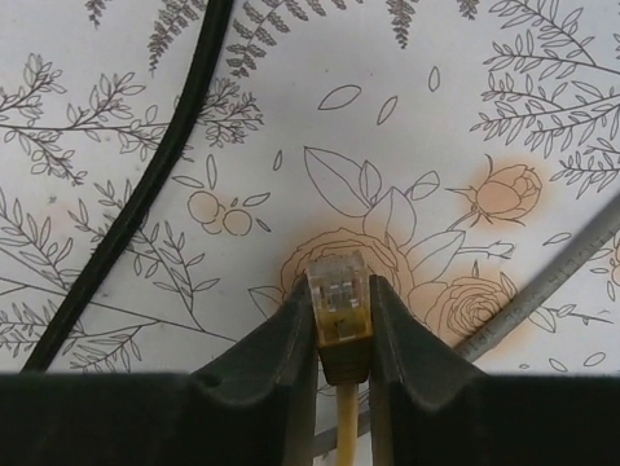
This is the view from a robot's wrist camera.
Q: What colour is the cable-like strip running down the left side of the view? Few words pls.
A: Black
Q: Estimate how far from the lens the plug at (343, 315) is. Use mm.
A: 116
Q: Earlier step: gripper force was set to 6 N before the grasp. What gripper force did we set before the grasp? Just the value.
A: 6 N
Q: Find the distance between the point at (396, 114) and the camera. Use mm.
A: 139
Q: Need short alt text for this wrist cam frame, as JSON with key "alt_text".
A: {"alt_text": "Dark gripper holding a clear-ended plug on a yellow cable above a white surface printed with flowers and leaves"}
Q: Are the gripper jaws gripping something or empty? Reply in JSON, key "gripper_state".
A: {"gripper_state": "gripping something"}
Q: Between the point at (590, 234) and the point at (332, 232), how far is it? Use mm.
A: 77
